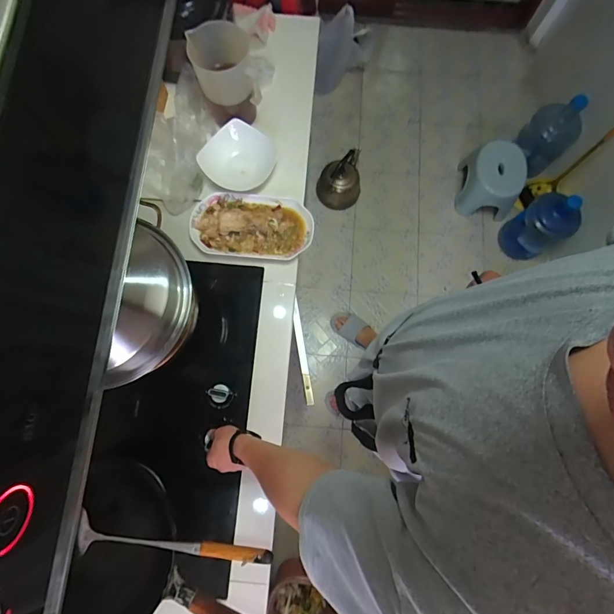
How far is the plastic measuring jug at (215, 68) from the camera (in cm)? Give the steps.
Endpoints: (222, 20), (222, 106)
Actual size ≈ 20.0 cm
Size in pixels = 106 - 20 = 86 px
Focal length ≈ 370 px
Distance from the camera = focal length × actual size / size in pixels = 370 × 20.0 / 86 = 86.0 cm
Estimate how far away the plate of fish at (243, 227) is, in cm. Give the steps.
Endpoints: (189, 221), (314, 232)
Actual size ≈ 30.8 cm
Size in pixels = √((314 - 189)² + (232 - 221)²) = 125 px
Distance from the camera = focal length × actual size / size in pixels = 370 × 30.8 / 125 = 91.2 cm
